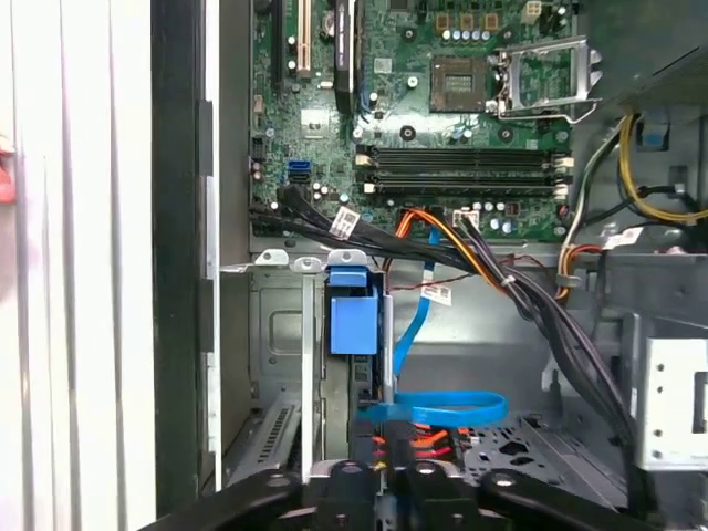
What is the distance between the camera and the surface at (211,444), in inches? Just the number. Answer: 7.7
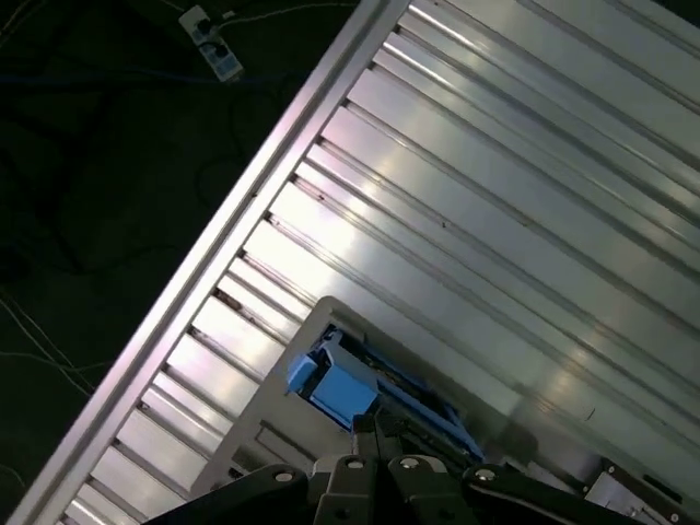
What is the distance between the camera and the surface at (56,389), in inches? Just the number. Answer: 49.2
